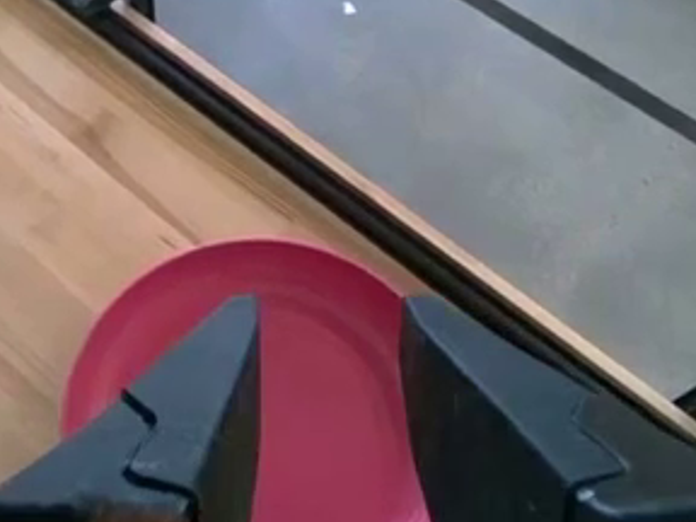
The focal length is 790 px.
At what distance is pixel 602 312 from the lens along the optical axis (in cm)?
165.1

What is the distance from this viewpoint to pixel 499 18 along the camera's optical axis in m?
2.056

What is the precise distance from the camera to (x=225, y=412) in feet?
0.233

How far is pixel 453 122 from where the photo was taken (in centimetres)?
184.4

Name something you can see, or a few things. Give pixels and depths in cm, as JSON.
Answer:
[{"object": "plate", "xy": [329, 421], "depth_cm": 52.9}]

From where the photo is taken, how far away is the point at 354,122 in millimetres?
1793

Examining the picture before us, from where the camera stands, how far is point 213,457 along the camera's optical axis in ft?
0.210

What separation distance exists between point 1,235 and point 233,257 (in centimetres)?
17.4

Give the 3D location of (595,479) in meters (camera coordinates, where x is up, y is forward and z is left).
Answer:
(-0.017, 0.064, -0.019)

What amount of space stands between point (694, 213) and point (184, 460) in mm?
1932

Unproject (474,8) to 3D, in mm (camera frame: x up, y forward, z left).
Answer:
(670, 2065, -332)

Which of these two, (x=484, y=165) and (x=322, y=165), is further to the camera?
(x=484, y=165)

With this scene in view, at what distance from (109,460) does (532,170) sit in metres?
1.811

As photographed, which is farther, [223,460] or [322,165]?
[322,165]

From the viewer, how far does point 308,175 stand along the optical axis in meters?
0.621

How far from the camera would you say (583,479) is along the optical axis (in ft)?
0.211

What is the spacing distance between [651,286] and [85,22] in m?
1.373

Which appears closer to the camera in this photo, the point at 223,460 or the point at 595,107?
the point at 223,460
